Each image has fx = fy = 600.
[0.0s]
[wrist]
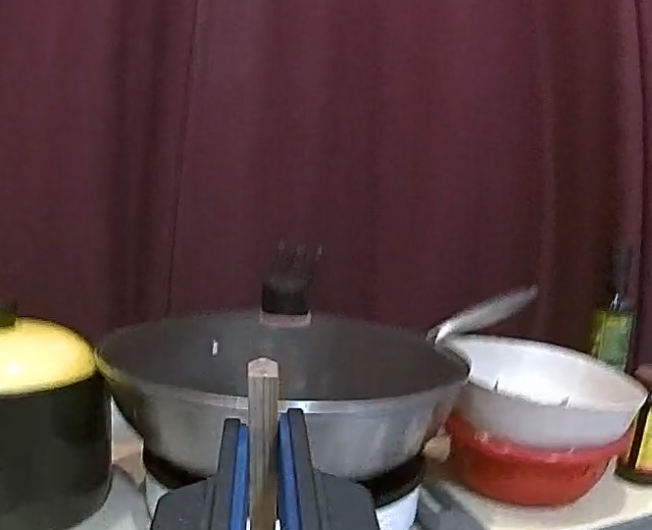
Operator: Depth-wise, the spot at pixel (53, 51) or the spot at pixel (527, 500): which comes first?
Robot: spot at pixel (527, 500)
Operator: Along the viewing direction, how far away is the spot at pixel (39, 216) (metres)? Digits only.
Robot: 0.795
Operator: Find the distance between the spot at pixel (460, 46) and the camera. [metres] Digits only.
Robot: 0.893
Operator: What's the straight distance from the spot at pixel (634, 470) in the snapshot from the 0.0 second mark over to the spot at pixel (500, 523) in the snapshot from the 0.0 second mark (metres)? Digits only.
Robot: 0.203
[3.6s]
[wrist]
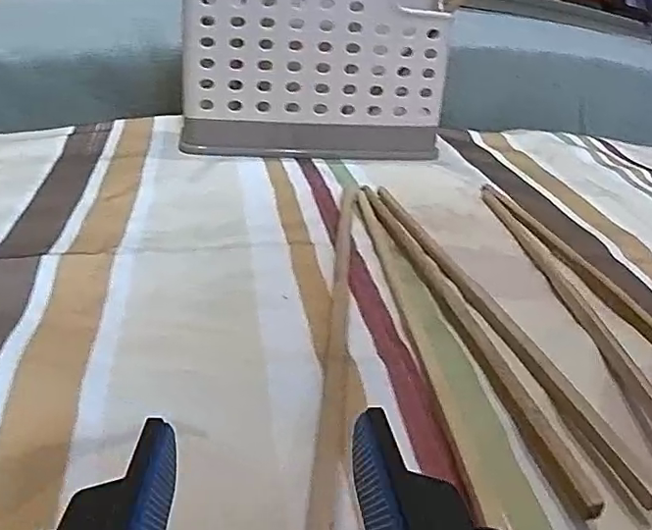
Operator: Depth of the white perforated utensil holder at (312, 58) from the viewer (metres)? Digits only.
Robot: 0.378
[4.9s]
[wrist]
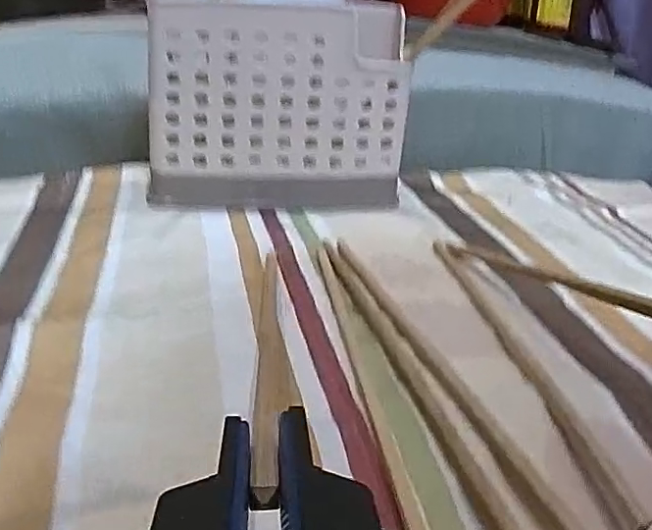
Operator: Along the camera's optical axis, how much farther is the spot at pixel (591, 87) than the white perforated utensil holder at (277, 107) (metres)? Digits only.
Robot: 0.270
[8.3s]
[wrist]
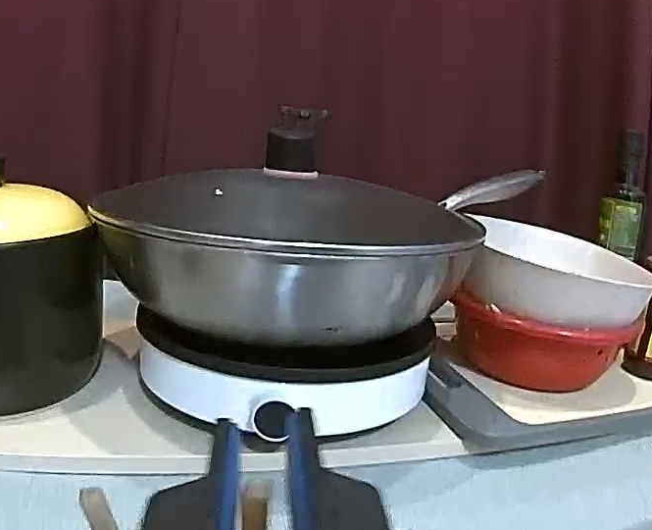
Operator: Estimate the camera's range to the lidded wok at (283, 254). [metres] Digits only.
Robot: 0.368
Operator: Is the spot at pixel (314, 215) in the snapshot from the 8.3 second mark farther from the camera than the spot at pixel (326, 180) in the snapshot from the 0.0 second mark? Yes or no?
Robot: no
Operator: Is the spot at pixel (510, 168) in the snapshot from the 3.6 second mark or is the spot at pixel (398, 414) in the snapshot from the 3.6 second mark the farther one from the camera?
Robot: spot at pixel (510, 168) in the snapshot from the 3.6 second mark
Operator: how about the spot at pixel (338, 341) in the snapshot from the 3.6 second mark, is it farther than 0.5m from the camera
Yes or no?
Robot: no
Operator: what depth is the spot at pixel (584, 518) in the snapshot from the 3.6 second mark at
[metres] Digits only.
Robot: 0.146
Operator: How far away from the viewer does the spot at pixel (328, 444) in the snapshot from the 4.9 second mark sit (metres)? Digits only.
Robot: 0.210
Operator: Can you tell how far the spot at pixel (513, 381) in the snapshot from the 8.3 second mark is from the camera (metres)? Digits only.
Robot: 0.554
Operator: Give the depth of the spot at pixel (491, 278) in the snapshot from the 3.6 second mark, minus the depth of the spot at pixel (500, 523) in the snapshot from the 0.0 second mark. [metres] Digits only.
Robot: -0.246
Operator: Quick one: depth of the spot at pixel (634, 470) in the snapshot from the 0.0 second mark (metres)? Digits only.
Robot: 0.595
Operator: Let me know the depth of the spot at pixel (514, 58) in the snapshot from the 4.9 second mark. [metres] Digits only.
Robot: 0.675
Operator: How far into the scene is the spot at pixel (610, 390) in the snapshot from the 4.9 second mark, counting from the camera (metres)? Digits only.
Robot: 0.256
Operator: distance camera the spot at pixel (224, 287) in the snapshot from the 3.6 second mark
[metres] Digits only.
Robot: 0.243
